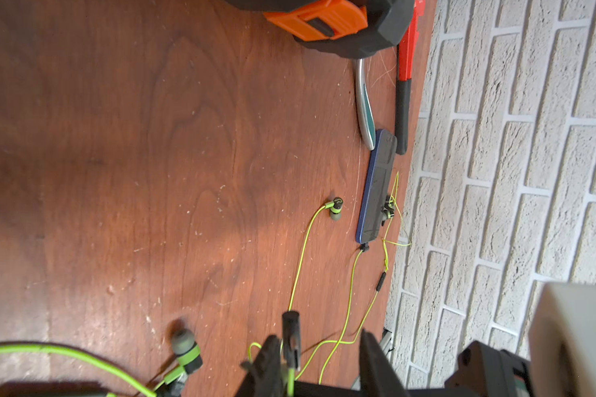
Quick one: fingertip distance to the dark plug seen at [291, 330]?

1.9cm

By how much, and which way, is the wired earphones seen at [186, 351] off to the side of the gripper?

Left 7.9cm

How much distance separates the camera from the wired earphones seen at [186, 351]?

15.6cm

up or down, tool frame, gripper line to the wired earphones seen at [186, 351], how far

Down 6.2cm

